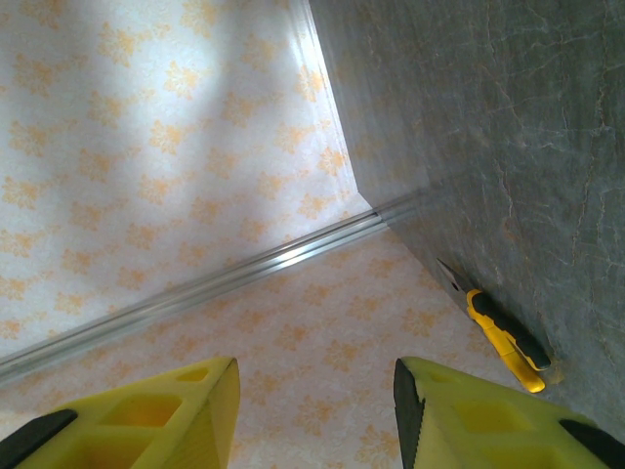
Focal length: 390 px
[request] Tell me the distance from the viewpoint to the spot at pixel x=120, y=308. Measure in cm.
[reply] 75.0 centimeters
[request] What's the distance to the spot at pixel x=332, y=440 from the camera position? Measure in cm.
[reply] 45.9 centimeters
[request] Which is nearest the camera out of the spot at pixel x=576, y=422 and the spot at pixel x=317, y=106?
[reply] The spot at pixel x=576, y=422
